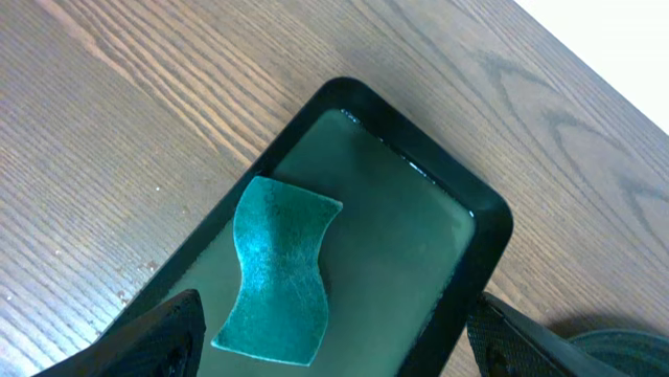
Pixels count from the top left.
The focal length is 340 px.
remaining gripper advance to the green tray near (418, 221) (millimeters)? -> Roughly 176mm.
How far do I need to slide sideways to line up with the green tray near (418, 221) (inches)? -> Close to 2.7in right.
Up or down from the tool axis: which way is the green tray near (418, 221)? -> The gripper should go down.
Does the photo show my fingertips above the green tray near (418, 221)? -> No.
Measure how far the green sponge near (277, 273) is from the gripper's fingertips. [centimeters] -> Around 13.5cm to the green sponge near (277, 273).
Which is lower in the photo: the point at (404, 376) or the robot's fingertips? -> In the photo, the point at (404, 376) appears lower than the robot's fingertips.
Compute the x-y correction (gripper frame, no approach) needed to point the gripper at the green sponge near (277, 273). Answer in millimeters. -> The gripper should go 39mm left and 76mm down.
